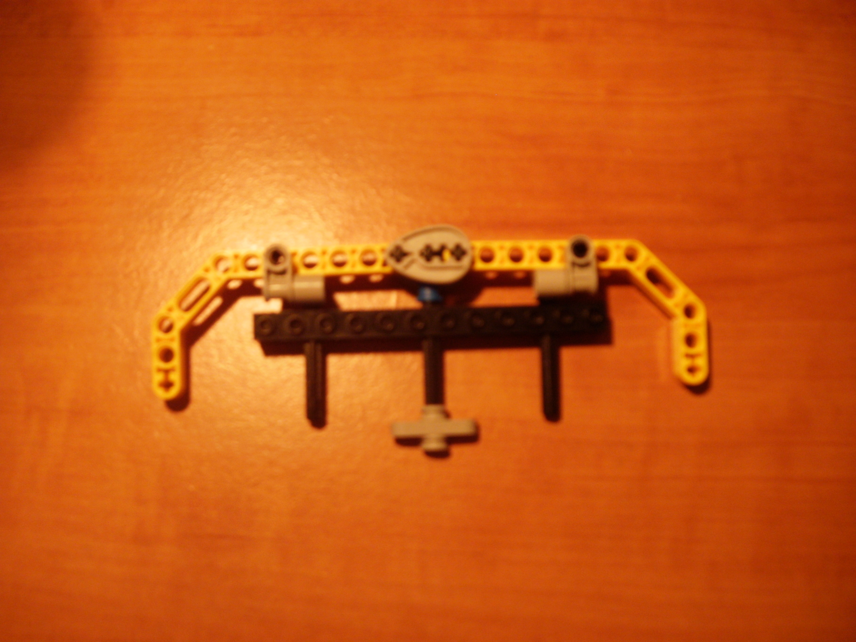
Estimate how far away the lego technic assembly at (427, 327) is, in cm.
23.4
